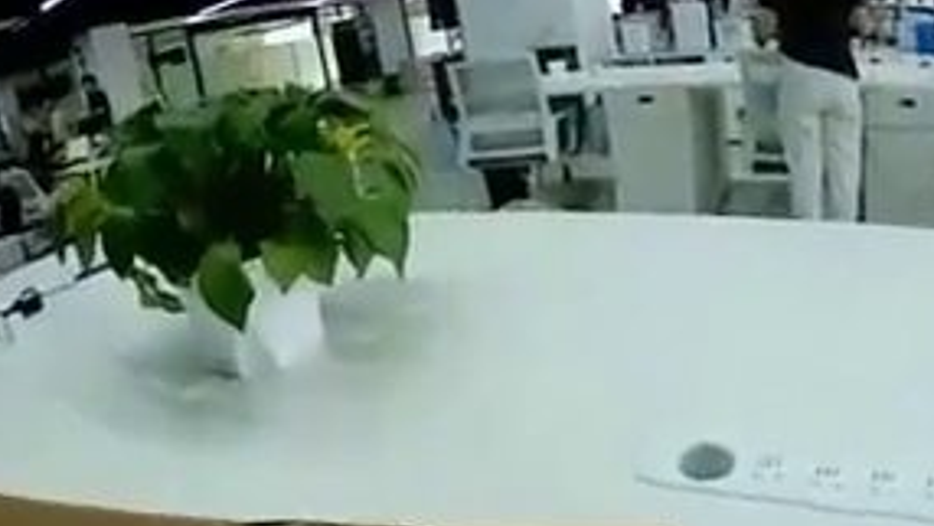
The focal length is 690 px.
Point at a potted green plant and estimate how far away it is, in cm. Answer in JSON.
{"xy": [236, 210], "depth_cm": 59.2}
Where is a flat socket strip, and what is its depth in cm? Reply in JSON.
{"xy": [837, 472], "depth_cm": 38.7}
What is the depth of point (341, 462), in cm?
52.9
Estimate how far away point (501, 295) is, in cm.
77.6
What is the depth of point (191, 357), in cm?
78.5
